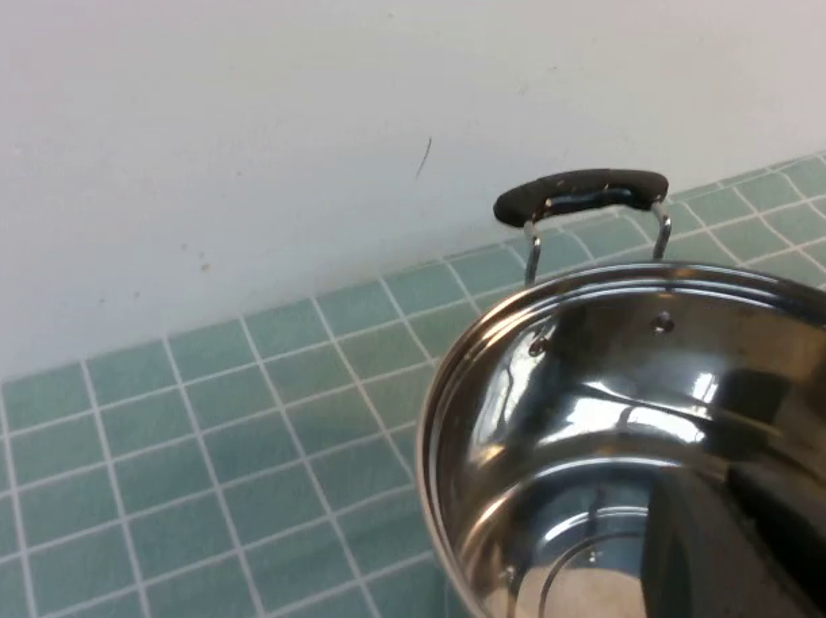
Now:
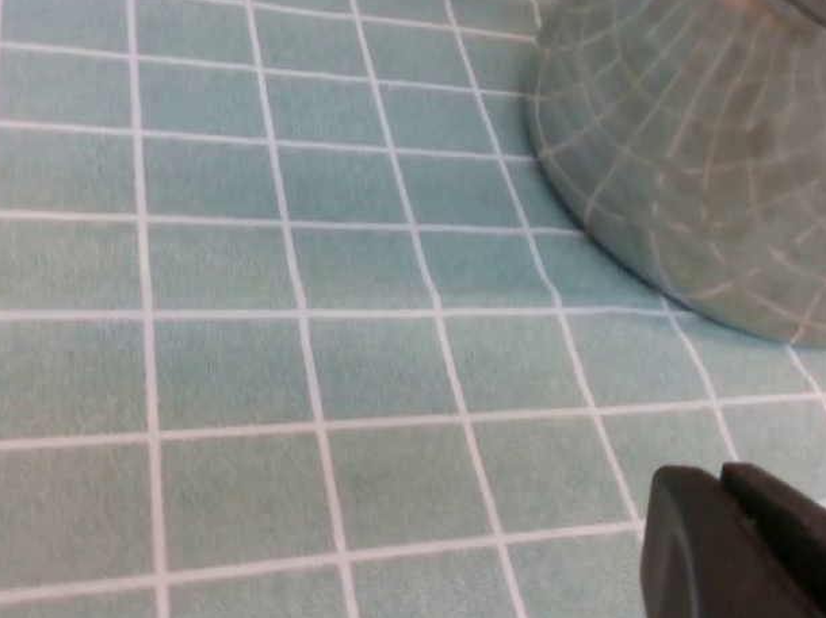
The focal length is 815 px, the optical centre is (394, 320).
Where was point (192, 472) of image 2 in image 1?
out of view
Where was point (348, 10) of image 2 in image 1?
[248, 614]
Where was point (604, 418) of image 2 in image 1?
out of view
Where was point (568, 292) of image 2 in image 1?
out of view
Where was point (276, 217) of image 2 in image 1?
out of view
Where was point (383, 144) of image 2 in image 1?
out of view
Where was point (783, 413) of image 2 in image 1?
out of view
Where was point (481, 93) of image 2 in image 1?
out of view
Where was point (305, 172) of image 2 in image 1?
out of view
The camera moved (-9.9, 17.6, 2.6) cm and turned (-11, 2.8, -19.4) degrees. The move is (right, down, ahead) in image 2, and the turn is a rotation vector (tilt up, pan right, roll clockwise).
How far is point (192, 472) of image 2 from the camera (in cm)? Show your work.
Same point in image 1: out of view, so can't triangulate
Depth by eye ≈ 23.6 cm
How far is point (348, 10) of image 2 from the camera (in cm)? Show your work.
Same point in image 1: (248, 614)
Lens distortion: small
With the camera's turn undone = (248, 614) rotated by (11, -2.8, 19.4) degrees = (153, 383)
Parallax in y = 383 - 10 = 373 px
Pixels from centre = 383 - 320 = 63 px
Depth = (focal length · move down - pixels from centre · move ahead) / parallax = (815 · 17.6 - 63 · 2.6) / 373 = (14344 - 163.8) / 373 = 14180.2 / 373 = 38.0 cm
